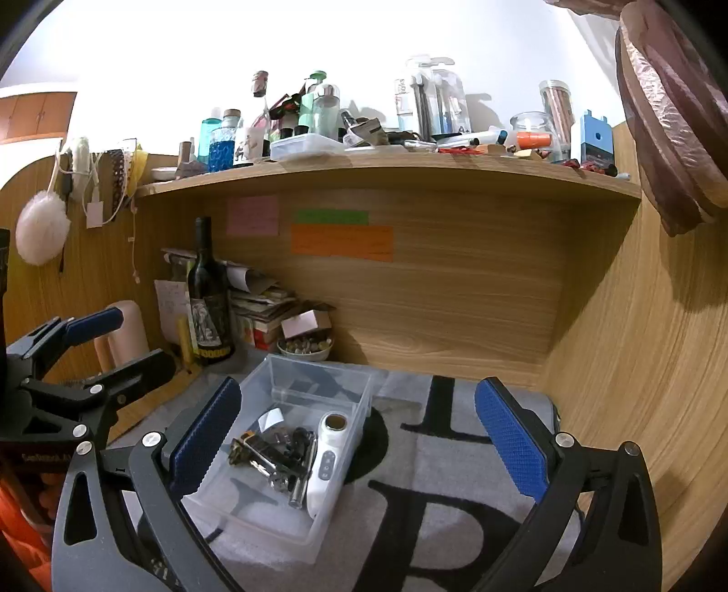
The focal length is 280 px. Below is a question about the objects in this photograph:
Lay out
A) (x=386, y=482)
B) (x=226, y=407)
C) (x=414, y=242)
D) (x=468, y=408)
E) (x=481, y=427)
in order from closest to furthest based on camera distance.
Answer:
(x=226, y=407)
(x=386, y=482)
(x=481, y=427)
(x=468, y=408)
(x=414, y=242)

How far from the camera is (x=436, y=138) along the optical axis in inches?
12.08

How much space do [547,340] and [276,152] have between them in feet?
1.701

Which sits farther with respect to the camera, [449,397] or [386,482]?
[449,397]

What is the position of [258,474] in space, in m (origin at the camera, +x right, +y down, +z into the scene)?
(-0.115, 0.203, 0.271)

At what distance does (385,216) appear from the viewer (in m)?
0.475

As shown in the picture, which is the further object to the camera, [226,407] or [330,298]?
[330,298]

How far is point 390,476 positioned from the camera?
0.935 feet

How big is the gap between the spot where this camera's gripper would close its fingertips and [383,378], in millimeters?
367

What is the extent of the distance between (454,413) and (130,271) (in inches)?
25.17

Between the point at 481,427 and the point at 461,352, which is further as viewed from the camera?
the point at 461,352

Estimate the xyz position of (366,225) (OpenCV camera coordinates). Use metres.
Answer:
(0.017, -0.137, 0.491)

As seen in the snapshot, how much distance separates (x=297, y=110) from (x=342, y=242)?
264 millimetres

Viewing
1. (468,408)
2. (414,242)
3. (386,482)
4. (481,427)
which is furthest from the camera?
(414,242)

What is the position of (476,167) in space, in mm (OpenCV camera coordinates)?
(111, -124, 221)

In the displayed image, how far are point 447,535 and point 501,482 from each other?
10.2cm

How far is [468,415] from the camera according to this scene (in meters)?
0.382

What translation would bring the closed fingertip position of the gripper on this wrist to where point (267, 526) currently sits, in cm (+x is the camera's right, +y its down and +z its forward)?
(-9.1, 19.0, 7.5)

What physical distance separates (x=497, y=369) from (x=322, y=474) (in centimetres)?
37.6

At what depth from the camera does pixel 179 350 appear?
1.768 ft

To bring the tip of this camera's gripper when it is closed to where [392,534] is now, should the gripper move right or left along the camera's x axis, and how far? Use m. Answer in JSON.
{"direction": "right", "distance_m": 0.035}

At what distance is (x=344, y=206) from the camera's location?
1.622ft

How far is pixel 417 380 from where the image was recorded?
473 millimetres

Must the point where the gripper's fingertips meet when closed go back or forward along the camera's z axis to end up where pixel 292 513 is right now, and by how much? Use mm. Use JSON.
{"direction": "forward", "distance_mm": 96}

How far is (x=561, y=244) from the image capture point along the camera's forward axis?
376 millimetres

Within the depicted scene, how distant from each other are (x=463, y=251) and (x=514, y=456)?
419 millimetres

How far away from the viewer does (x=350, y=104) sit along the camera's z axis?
44.5cm
